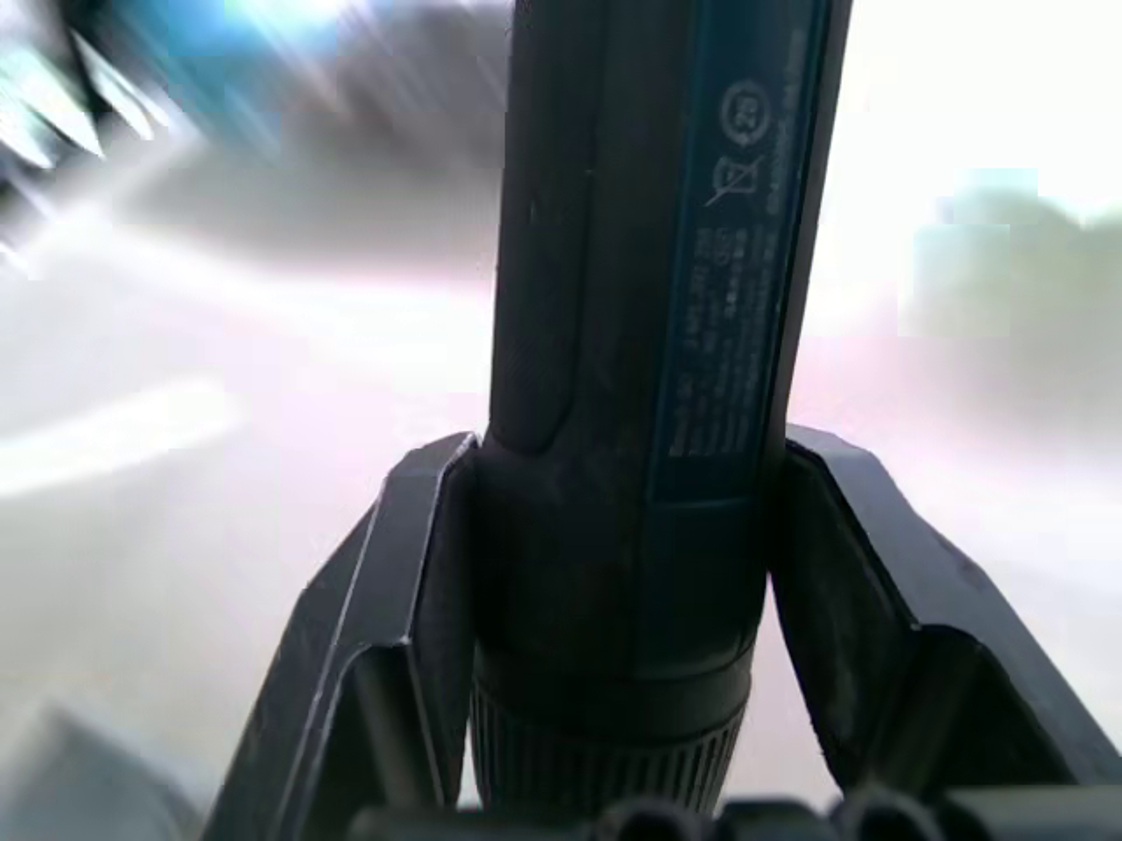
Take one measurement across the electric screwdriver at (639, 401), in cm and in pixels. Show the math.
Actual span ≈ 3.2 cm
Edge pixels: (493, 389), (784, 413)
Apparent span = √((784 − 493)² + (413 − 389)²) = 292 px
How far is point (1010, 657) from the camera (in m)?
0.056
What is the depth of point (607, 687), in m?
0.078
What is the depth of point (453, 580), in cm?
7.3
